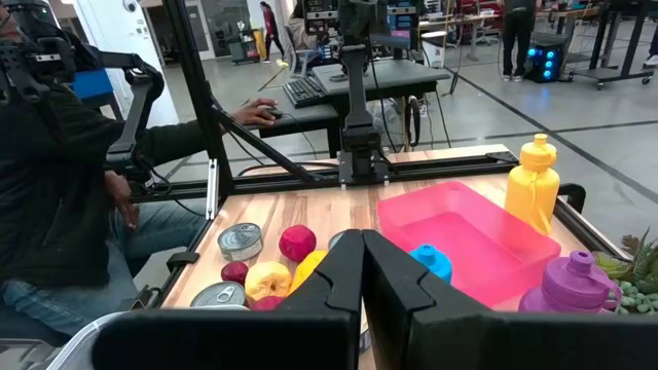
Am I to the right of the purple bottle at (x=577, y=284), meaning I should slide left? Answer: Nope.
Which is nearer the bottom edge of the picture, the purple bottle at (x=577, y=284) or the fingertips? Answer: The purple bottle at (x=577, y=284).
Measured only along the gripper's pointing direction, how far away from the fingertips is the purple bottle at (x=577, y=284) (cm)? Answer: 14.0
